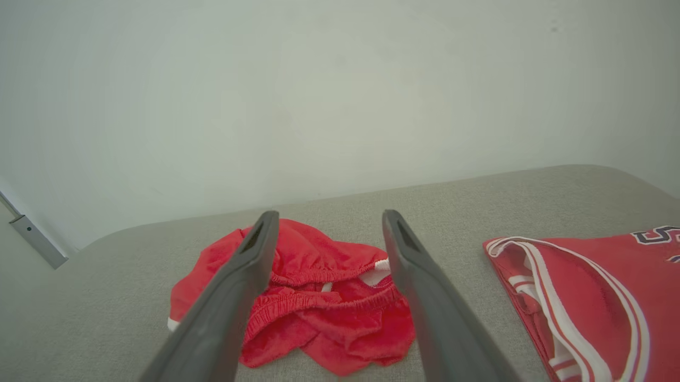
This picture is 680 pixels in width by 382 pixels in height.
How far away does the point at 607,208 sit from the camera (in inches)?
12.10

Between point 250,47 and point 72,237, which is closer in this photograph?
point 250,47

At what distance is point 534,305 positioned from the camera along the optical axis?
202 millimetres

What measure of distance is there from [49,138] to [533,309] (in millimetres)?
1043

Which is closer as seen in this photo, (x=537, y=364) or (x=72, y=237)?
(x=537, y=364)

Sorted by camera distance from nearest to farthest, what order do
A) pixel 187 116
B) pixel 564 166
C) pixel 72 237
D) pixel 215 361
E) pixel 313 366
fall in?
1. pixel 215 361
2. pixel 313 366
3. pixel 564 166
4. pixel 187 116
5. pixel 72 237

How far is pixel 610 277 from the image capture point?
0.634ft

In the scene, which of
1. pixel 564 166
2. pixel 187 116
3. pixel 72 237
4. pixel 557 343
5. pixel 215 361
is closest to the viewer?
pixel 215 361

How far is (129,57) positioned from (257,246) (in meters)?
0.678

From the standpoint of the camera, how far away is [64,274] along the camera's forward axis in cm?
43.9

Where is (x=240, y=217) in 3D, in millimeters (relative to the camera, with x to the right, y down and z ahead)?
(-176, 50, 472)

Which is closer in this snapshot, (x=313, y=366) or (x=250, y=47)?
(x=313, y=366)

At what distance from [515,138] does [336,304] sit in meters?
0.524

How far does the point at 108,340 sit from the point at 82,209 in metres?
0.707

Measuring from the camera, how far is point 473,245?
28.9cm

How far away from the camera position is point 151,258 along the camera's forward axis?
1.326 feet

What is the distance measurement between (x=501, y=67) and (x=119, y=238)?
2.630ft

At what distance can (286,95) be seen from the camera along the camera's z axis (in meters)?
0.536

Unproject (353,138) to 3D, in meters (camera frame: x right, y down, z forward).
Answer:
(0.031, -0.110, 0.566)

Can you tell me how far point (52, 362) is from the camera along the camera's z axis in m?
0.269

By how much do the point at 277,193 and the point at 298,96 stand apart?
0.245 meters

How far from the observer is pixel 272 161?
612 millimetres

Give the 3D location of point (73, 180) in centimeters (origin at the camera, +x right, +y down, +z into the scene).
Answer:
(-74.6, -2.6, 70.5)
